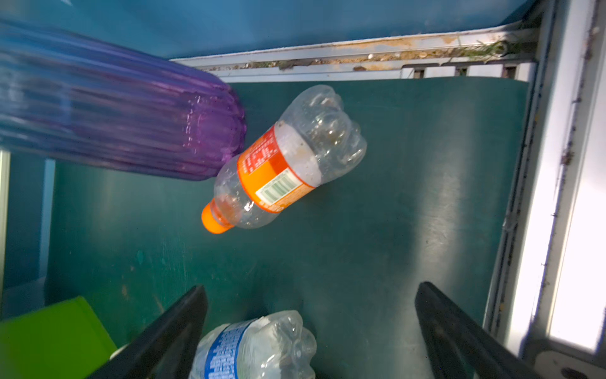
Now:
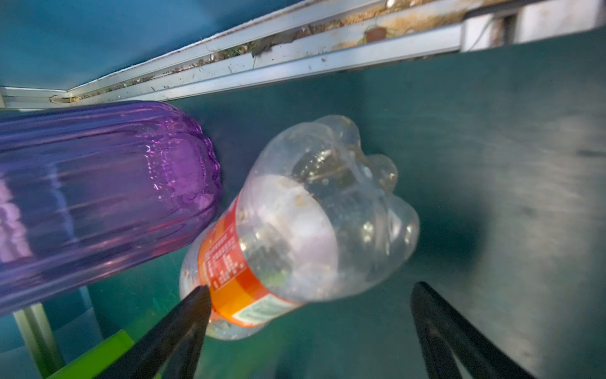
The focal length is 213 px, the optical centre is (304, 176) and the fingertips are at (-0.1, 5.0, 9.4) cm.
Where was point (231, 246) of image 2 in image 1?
[269, 143]
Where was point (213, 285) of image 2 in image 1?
[248, 170]
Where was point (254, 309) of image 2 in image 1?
[273, 184]
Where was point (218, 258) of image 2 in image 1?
[257, 152]
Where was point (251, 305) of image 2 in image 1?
[273, 179]
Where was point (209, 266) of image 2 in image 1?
[248, 160]
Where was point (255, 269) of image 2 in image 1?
[283, 152]
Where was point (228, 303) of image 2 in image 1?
[256, 181]
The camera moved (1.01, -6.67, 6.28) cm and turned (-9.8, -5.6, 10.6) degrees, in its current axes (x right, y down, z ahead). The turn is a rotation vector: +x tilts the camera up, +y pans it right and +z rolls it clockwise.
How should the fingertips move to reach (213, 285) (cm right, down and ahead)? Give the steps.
Match in image 1: (248, 170)
Lens distortion: small
With the camera's turn undone = (248, 170) rotated by (9.8, 5.6, -10.6) degrees = (266, 142)
Parallax in y = 142 - 285 = -143 px
Pixels from centre = 142 - 176 = -34 px
Depth = (focal length * move down - pixels from centre * move ahead) / parallax = (213 * (-6.67) - (-34) * 6.28) / (-143) = (-1420.71 - (-213.52)) / (-143) = -1207.19 / (-143) = 8.4 cm
Right of the camera ~ -3.6 cm
Down from the camera ~ 4.1 cm
From the fingertips = (right, down, depth) - fingertips = (-3.6, 4.1, 8.4) - (-0.1, 5.0, 9.4) = (-3.5, -0.9, -1.0) cm
Between the fingers? maybe
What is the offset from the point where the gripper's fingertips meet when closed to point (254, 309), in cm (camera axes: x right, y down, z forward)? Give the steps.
Match in image 1: (273, 184)
Lens distortion: small
With the camera's turn undone = (273, 184) rotated by (9.8, 5.6, -10.6) degrees = (292, 151)
Parallax in y = 151 - 309 = -158 px
Pixels from centre = 151 - 176 = -25 px
Depth = (focal length * move down - pixels from centre * move ahead) / parallax = (213 * (-6.67) - (-25) * 6.28) / (-158) = (-1420.71 - (-157)) / (-158) = -1263.71 / (-158) = 8.0 cm
Right of the camera ~ -1.9 cm
Down from the camera ~ 4.7 cm
From the fingertips = (right, down, depth) - fingertips = (-1.9, 4.7, 8.0) - (-0.1, 5.0, 9.4) = (-1.8, -0.3, -1.4) cm
Between the fingers? yes
